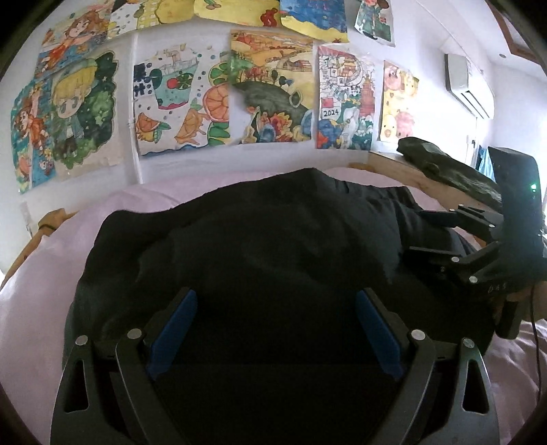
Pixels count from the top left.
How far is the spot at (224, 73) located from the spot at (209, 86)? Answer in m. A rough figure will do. The distance is about 0.06m.
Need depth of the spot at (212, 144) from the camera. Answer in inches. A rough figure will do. Depth: 21in.
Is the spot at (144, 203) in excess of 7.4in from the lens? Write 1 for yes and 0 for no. 1
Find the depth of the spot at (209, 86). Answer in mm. Roughly 438mm.
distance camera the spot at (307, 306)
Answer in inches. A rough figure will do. Somewhere near 4in.
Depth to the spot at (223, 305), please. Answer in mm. Its depth is about 111mm.
